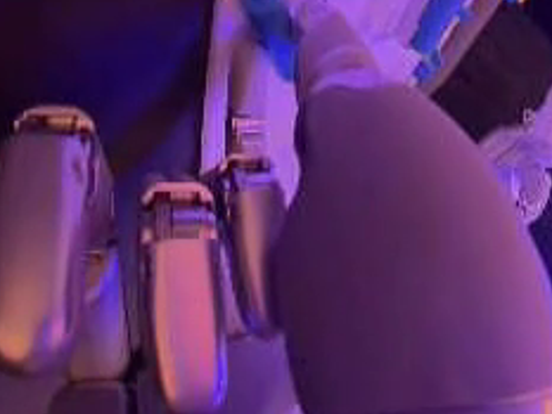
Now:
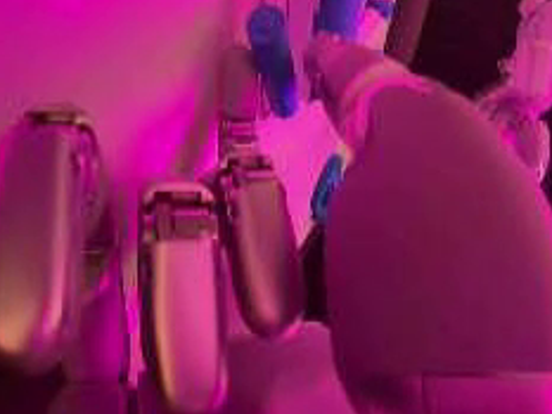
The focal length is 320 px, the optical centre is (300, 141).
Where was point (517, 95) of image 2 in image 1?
[533, 143]
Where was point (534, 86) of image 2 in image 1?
[550, 139]
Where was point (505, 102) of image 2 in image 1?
[521, 145]
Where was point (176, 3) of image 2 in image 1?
out of view
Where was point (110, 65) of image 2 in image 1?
out of view
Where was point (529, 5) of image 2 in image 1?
out of view
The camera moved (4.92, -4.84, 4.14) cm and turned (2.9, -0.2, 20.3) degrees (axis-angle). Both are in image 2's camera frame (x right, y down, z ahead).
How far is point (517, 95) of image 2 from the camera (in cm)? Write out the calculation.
In image 1: (533, 143)
Lens distortion: too large to triangulate
Depth by eye ≈ 32.9 cm
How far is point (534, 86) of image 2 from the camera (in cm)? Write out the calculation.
In image 1: (550, 139)
Lens distortion: too large to triangulate
Depth by eye ≈ 29.9 cm
